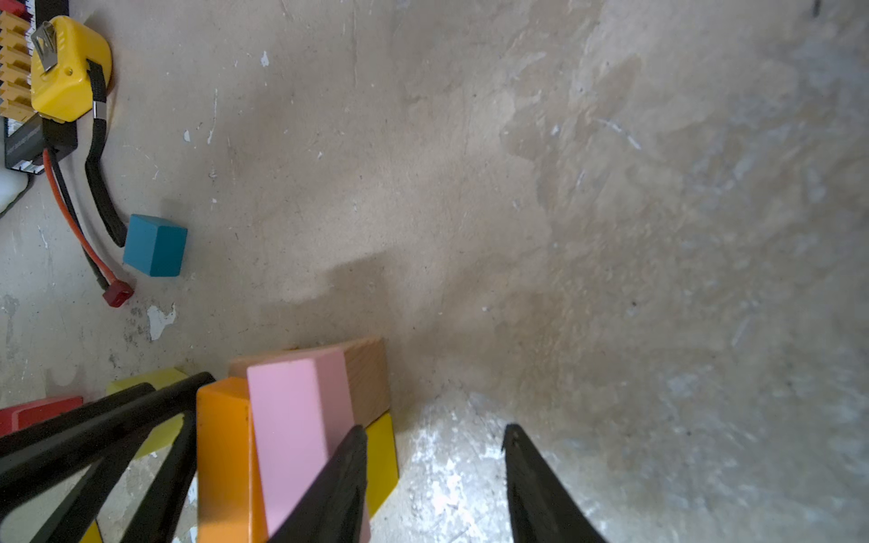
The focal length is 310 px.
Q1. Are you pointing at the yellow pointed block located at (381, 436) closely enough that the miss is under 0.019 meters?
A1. no

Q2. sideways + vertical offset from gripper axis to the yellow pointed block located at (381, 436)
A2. left: 0.020 meters and down: 0.025 meters

